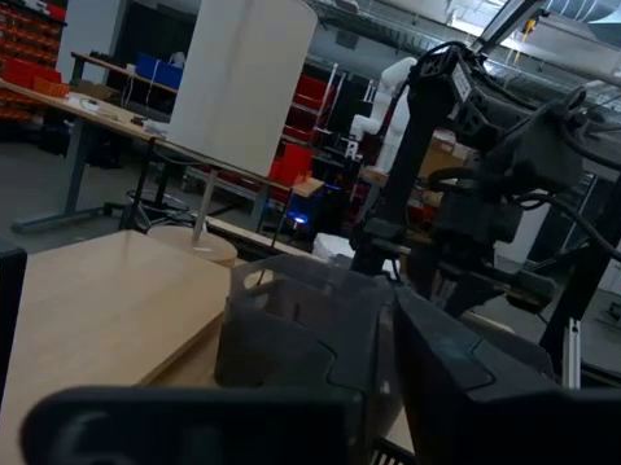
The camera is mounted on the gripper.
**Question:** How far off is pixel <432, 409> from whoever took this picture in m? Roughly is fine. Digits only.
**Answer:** 0.07

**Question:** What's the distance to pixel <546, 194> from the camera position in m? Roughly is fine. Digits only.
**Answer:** 0.38

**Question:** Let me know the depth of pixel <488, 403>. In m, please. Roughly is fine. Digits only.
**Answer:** 0.05

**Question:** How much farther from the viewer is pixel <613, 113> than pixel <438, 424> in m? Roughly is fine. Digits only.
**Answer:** 3.75

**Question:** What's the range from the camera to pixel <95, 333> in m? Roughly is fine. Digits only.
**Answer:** 0.37

